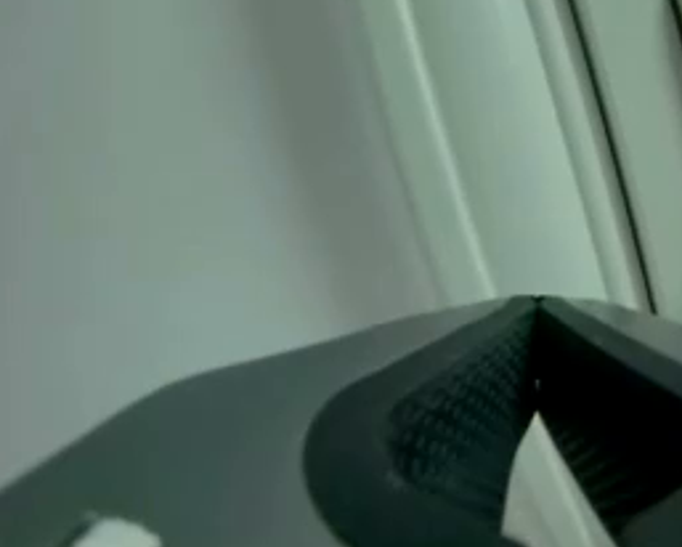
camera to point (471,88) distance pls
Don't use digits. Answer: fifteen centimetres
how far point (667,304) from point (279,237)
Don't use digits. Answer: twenty centimetres
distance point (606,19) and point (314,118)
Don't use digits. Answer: fifteen centimetres
